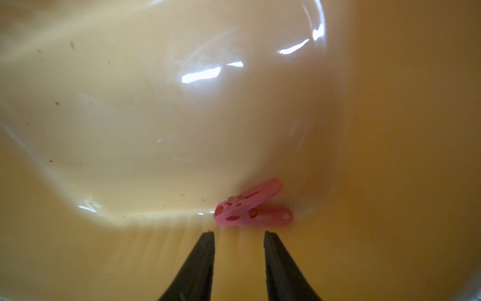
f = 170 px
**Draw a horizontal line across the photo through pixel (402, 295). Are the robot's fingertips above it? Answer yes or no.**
Yes.

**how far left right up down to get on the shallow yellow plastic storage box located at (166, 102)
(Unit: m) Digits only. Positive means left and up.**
0.048, 0.063

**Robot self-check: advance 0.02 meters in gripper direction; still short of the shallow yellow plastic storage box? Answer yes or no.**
Yes.

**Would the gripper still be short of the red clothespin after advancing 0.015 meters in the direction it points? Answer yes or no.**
Yes.

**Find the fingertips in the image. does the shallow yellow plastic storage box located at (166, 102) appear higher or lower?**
Higher.

